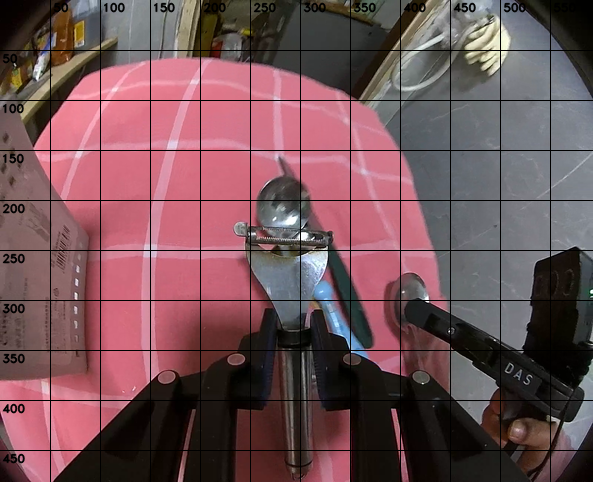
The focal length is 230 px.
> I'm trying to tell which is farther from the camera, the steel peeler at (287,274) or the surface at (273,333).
steel peeler at (287,274)
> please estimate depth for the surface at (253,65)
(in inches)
9.7
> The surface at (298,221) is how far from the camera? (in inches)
5.7
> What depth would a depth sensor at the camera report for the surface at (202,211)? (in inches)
6.1
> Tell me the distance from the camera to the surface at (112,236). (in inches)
4.9
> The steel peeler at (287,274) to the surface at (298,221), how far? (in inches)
1.6
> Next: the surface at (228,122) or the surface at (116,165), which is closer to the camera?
surface at (116,165)
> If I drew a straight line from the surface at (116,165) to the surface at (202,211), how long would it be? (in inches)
3.8
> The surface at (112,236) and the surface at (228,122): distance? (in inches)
5.9
